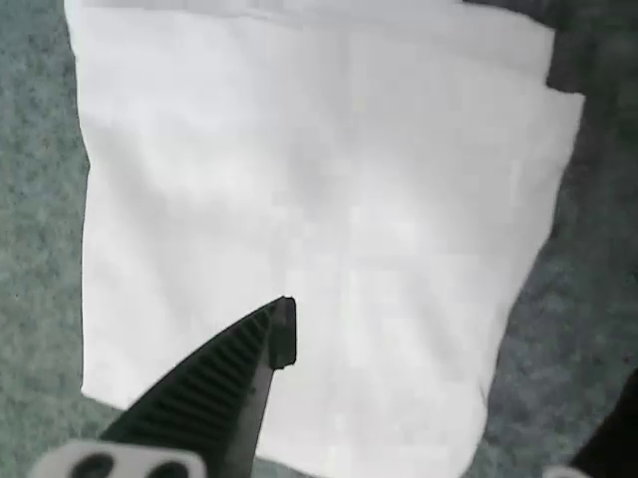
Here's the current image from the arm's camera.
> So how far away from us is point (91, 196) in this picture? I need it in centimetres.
17.6
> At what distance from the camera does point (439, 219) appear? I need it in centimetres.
16.0
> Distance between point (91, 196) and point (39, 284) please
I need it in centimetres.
4.9
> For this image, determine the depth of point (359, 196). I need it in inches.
6.4
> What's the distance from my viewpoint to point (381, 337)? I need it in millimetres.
176
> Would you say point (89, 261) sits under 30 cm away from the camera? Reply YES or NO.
YES
